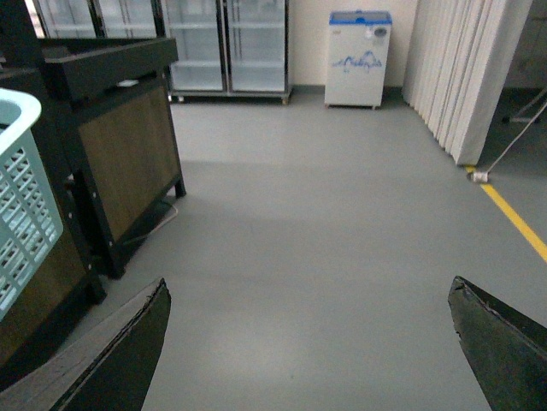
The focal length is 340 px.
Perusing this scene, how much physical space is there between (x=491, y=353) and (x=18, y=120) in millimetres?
485

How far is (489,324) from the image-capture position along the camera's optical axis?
0.08 metres

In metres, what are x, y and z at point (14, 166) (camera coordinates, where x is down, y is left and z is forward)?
(-0.047, 0.283, 0.367)

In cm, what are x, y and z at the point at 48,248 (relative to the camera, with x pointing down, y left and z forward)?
(5.3, 30.9, 46.2)

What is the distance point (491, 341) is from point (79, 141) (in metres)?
1.06

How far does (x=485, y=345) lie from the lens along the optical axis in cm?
8.3

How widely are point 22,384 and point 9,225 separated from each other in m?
0.41

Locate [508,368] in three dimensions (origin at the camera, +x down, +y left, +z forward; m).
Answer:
(0.036, -0.053, 0.077)

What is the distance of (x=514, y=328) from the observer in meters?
0.07

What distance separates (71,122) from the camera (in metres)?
0.91

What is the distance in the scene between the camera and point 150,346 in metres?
0.09

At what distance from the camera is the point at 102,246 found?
1.06 metres

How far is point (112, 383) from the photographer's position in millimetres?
72

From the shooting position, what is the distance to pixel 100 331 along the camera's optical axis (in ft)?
0.25

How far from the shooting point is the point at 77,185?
0.97 metres
